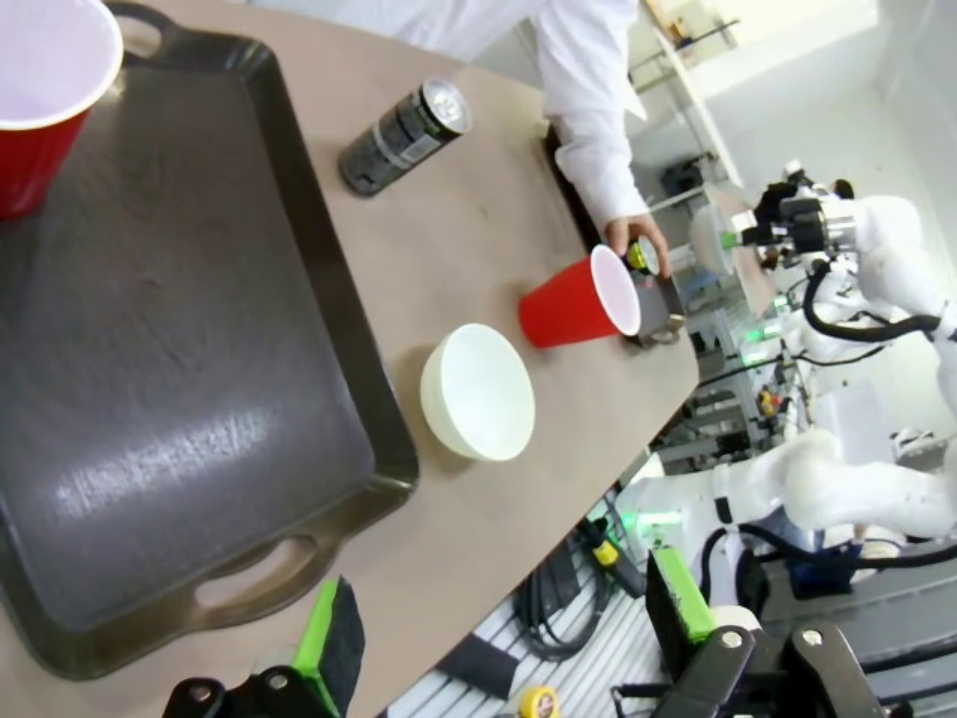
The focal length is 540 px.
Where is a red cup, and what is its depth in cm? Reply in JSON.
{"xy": [586, 302], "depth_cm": 52.3}
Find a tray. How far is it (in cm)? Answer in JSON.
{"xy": [201, 415], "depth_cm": 29.0}
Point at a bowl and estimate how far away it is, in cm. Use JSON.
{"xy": [476, 392], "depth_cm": 43.1}
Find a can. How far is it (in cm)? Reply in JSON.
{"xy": [429, 118], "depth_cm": 37.3}
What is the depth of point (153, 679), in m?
0.219
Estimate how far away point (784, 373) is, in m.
2.411
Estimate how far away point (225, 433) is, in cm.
30.0
